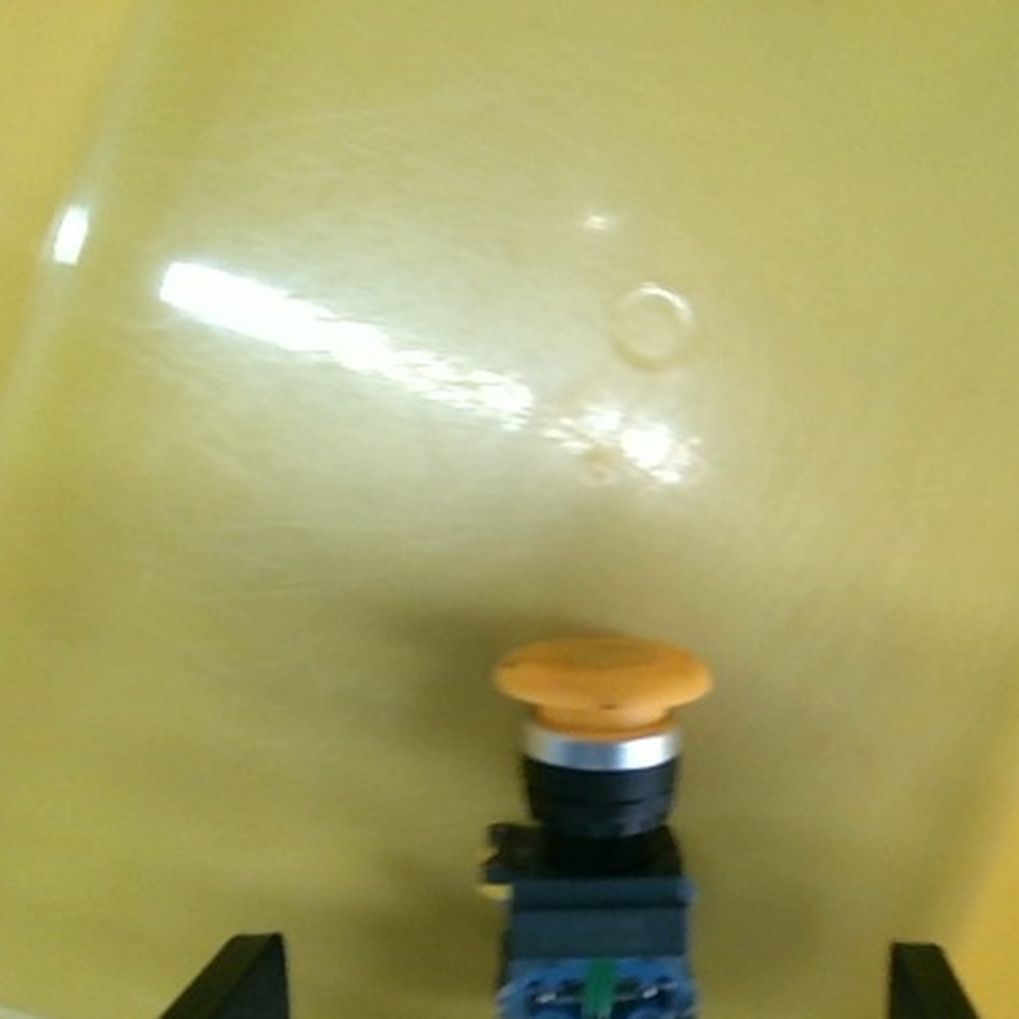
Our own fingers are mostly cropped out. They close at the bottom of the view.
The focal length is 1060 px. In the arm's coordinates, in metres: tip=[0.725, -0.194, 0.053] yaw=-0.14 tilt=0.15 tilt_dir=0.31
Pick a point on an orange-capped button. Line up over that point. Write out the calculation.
Orange-capped button: pixel (599, 870)
Spot straight below the gripper: (587, 920)
Error right in the picture: about 0.003 m
Error up in the picture: about 0.007 m
Picture right, in the arm's axes = (cos(yaw), sin(yaw)) = (cos(-0.14), sin(-0.14)) = (0.990, -0.140)
Picture up, in the arm's axes = (-sin(yaw), cos(yaw)) = (0.140, 0.990)
Move = error right * picture right + error up * picture up = 0.003 * (0.990, -0.140) + 0.007 * (0.140, 0.990) = (0.004, 0.007) m
Goal = tip + move = (0.725, -0.194) + (0.004, 0.007) = (0.729, -0.187) m
Distance to move = sqrt(0.004^2 + 0.007^2) = 0.008 m
Already lined up (within 0.02 m)? 0.008 < 0.02, so yes
